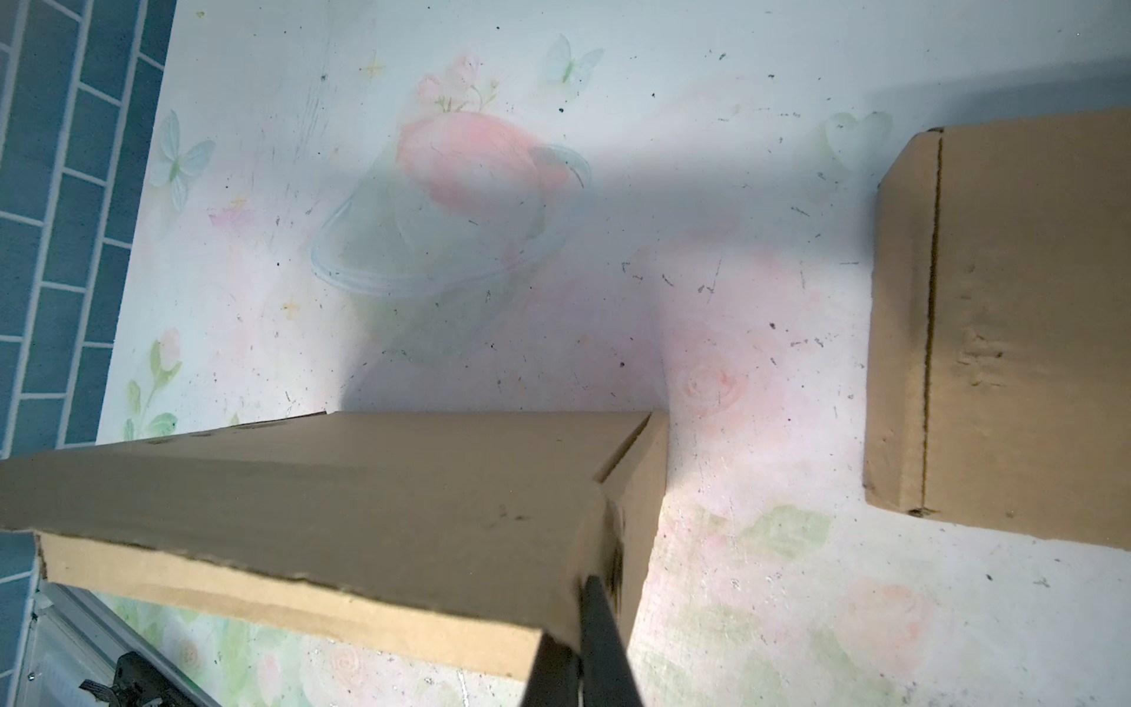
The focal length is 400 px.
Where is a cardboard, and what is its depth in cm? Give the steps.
Location: (999, 347)
Opposite edges: (997, 122), (997, 528)
Size in pixels = 528 - 122 = 406 px
True size ≈ 16.1 cm
Depth = focal length · true size / size in pixels = 400 · 16.1 / 406 = 15.9 cm
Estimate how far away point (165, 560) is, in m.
0.092
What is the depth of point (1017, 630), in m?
0.201
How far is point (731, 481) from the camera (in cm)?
24.8
